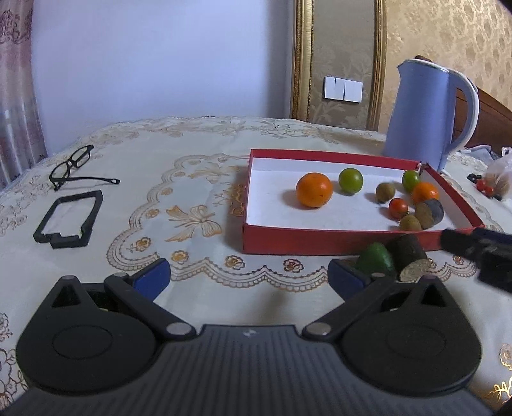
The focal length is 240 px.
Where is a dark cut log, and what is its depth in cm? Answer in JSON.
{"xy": [411, 258], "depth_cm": 17.1}
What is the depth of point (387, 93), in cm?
87.2
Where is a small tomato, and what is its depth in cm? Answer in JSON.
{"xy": [398, 208], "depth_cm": 25.3}
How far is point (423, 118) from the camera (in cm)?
34.3
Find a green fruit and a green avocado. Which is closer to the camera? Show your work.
Green fruit: at (350, 180), depth ≈ 29.5 cm
Green avocado: at (375, 263), depth ≈ 18.1 cm
Compare the depths: 18.1 < 29.5
Answer: green avocado
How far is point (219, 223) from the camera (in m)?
0.254
